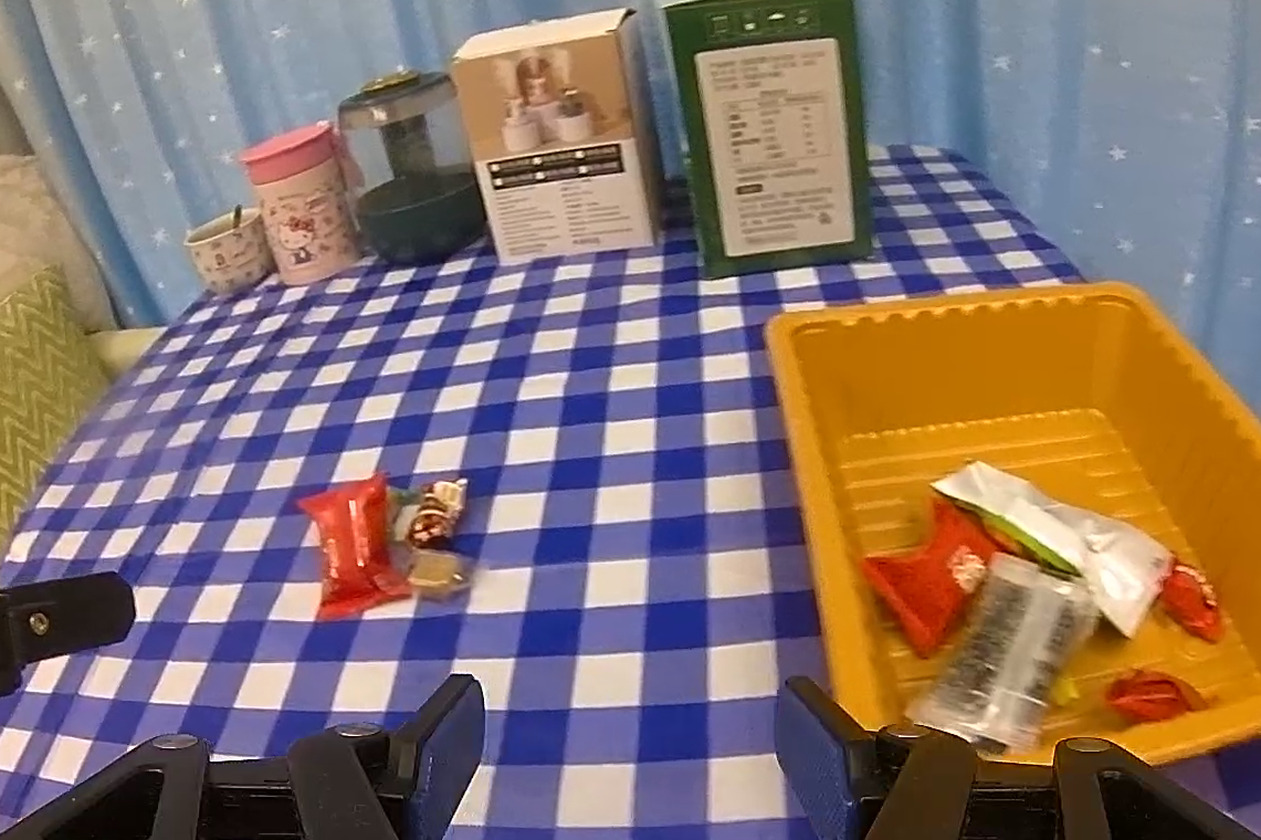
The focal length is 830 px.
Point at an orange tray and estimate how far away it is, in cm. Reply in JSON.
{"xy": [1075, 386], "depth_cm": 40.9}
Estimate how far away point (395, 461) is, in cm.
48.7
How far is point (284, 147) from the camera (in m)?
0.673
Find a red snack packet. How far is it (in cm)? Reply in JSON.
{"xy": [351, 515], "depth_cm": 39.8}
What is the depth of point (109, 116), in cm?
106.6
